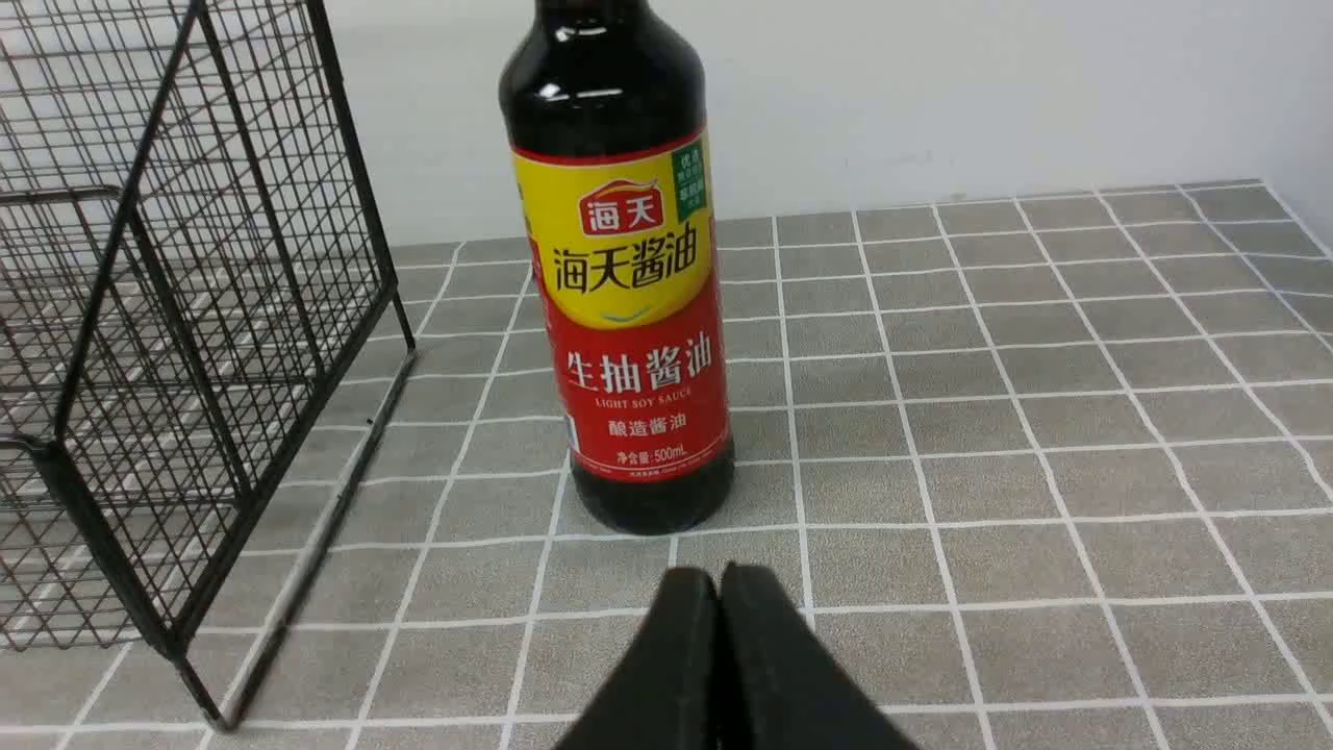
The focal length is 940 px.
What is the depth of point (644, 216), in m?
0.278
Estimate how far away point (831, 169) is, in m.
0.596
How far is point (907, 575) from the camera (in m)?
0.354
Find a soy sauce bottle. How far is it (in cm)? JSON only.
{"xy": [604, 71], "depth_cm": 25.7}
